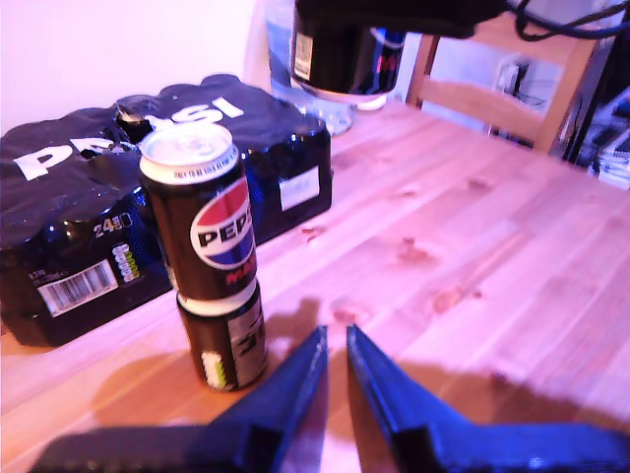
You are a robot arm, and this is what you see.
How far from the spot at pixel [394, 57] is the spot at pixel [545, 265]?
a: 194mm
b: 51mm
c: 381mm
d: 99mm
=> c
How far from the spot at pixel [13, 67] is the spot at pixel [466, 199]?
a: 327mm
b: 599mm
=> b
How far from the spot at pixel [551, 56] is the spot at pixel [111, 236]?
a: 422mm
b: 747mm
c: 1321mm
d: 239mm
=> b
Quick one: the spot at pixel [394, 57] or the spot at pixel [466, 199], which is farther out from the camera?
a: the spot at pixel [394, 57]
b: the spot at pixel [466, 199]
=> b
